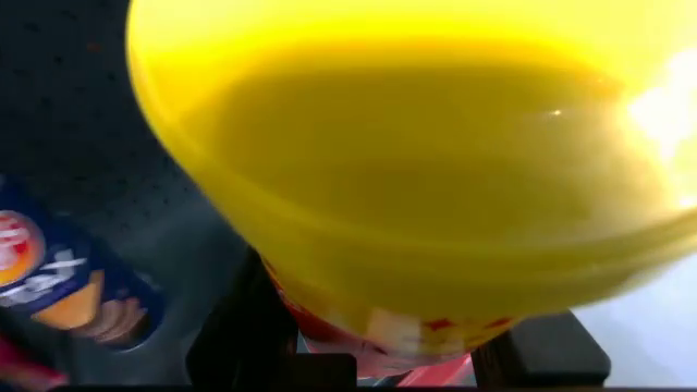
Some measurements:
In this image, the depth of the spot at pixel (60, 96) is roughly 29.3 centimetres.
In this image, the depth of the spot at pixel (10, 256) is roughly 19.7 centimetres.
In this image, the depth of the spot at pixel (47, 268) is roughly 21.5 centimetres.
In this image, the depth of the spot at pixel (120, 24) is roughly 28.9 centimetres.
In this image, the depth of the spot at pixel (22, 267) is roughly 20.4 centimetres.
In this image, the depth of the spot at pixel (98, 225) is roughly 37.0 centimetres.
